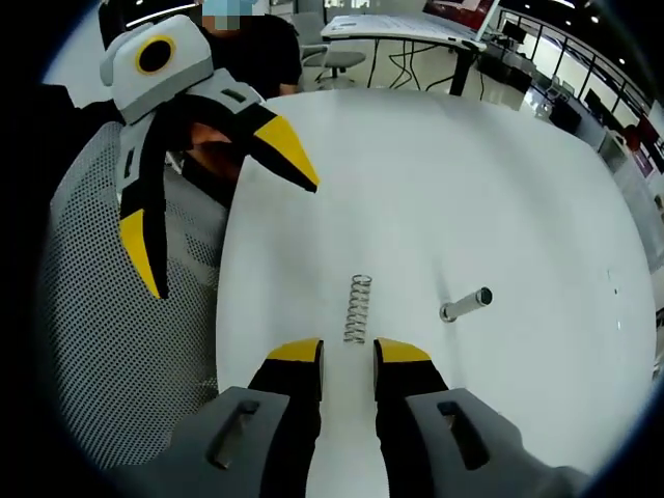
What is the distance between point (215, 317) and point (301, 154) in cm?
17.0

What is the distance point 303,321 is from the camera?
0.16m

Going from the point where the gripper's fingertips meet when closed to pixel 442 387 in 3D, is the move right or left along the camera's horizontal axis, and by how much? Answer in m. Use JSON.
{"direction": "right", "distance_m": 0.032}

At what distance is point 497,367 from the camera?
5.15 inches

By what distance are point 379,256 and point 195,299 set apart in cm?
17.5

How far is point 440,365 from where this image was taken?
0.14 m

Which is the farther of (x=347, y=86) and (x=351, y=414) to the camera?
(x=347, y=86)

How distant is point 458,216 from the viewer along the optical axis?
202mm

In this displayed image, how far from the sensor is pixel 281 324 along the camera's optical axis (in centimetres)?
16.2

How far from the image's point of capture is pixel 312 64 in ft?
4.71

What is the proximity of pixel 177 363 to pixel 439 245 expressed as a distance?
26.5cm

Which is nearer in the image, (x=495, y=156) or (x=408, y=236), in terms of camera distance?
(x=408, y=236)

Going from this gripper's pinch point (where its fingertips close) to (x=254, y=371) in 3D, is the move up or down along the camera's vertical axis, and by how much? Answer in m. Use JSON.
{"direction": "down", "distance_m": 0.036}

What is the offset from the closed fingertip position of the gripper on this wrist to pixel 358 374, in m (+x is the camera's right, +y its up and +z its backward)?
(0.010, -0.031, -0.016)

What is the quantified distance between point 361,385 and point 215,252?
0.18 metres

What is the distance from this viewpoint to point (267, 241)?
0.20 m

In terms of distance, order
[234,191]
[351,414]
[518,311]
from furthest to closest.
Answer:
[234,191], [518,311], [351,414]

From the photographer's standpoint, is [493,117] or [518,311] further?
[493,117]

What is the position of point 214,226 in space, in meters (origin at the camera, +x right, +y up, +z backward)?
(-0.130, 0.021, -0.202)

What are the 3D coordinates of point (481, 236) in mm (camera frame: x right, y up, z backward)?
(144, 11, -191)

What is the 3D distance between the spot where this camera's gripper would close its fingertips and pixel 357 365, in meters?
0.03

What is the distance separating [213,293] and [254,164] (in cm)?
16.4

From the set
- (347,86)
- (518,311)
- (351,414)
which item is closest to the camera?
(351,414)

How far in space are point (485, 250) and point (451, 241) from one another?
0.127 ft

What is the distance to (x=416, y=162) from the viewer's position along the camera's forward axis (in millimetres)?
240

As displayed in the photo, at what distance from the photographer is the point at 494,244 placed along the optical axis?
0.19 meters

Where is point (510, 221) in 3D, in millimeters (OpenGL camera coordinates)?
(198, 29, -198)
